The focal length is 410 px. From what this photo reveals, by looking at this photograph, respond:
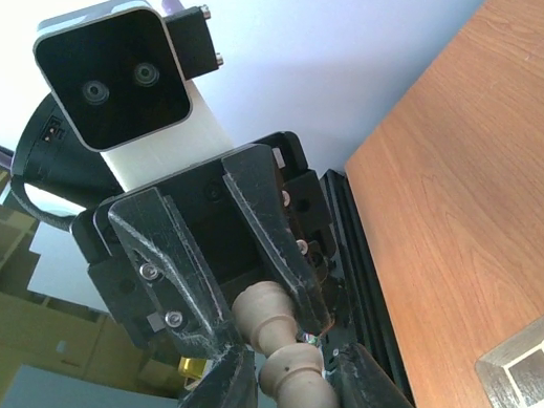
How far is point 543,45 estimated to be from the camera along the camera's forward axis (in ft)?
1.47

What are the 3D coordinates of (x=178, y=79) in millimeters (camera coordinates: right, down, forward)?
(-33, -44, 148)

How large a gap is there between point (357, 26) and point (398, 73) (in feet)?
0.36

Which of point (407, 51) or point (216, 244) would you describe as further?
point (407, 51)

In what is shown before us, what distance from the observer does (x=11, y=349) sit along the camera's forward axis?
239.0cm

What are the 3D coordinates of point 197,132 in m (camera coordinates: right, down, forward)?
(-0.030, -0.028, 0.167)

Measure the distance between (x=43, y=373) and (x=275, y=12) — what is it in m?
2.46

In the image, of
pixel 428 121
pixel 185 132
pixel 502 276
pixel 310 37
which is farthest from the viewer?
pixel 310 37

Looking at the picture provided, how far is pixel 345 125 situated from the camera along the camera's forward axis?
2.490 feet

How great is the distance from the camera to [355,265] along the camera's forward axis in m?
0.58

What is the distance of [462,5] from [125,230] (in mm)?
691

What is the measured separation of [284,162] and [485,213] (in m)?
0.32

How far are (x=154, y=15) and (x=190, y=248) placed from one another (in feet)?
0.25

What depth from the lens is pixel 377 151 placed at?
671 mm

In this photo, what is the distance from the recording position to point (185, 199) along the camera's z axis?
16.0 centimetres

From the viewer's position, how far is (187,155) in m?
0.17

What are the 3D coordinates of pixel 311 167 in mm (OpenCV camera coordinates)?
(79, -72, 814)

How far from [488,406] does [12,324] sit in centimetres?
285.2

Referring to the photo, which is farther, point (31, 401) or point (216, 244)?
point (31, 401)

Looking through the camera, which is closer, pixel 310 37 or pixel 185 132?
pixel 185 132

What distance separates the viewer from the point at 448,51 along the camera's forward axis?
0.62 m

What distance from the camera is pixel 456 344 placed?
0.38 m

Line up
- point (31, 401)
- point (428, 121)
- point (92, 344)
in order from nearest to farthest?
point (428, 121), point (31, 401), point (92, 344)
